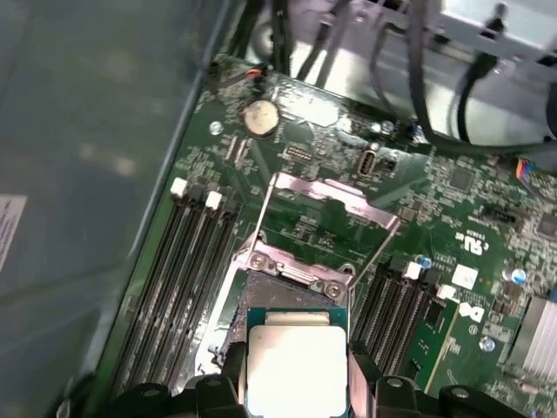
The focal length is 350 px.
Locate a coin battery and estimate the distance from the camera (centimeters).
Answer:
(259, 117), 20.1 centimeters

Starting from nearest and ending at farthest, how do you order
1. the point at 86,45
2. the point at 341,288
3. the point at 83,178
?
the point at 86,45 → the point at 83,178 → the point at 341,288

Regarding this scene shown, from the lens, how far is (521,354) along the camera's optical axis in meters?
0.196

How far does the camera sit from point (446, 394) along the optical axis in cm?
10.5

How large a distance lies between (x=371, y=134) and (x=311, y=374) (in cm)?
13.7

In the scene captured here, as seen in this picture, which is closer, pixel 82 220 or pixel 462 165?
pixel 82 220

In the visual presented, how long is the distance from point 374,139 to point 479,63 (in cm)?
8.5

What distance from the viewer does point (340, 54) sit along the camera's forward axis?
0.726ft

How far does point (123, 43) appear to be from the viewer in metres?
0.124

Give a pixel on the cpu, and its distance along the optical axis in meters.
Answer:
[296,364], 0.149 meters

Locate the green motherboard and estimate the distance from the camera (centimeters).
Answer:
(452, 183), 20.5 centimeters

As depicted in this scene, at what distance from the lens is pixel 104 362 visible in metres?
0.207

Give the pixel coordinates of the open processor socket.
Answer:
[283, 282]

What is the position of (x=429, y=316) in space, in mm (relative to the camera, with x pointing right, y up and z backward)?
(85, -57, -191)

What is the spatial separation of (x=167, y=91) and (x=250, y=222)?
0.085 metres

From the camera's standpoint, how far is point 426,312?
197 millimetres

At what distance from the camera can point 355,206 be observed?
158mm

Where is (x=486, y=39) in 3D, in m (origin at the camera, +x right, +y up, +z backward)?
(0.079, 0.066, -0.129)

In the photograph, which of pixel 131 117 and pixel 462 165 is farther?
pixel 462 165

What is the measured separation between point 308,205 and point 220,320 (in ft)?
0.283

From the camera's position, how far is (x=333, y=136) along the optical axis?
20.6 cm
